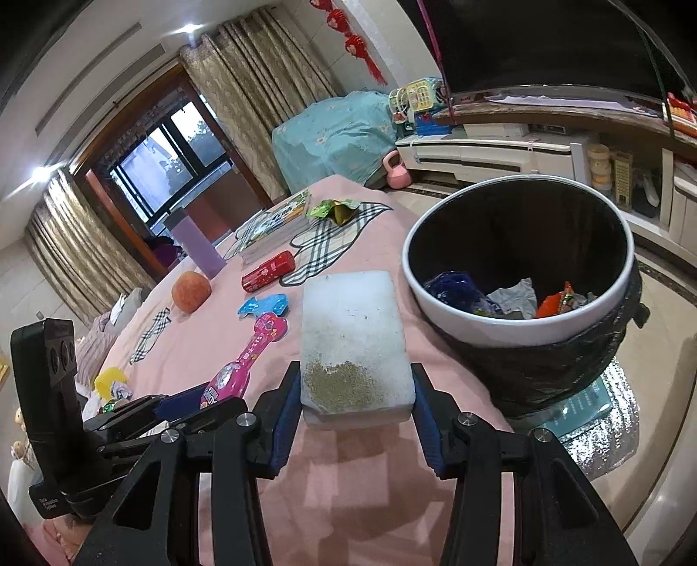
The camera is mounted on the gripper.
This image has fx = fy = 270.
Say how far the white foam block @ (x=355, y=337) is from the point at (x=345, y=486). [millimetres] 100
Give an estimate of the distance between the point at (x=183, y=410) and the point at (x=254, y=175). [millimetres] 2557
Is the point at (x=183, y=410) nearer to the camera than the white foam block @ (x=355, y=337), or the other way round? white foam block @ (x=355, y=337)
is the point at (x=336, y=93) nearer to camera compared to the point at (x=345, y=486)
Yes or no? no
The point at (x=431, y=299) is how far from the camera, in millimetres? 168
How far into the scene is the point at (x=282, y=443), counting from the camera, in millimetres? 73
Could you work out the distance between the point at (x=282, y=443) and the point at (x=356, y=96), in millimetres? 2156
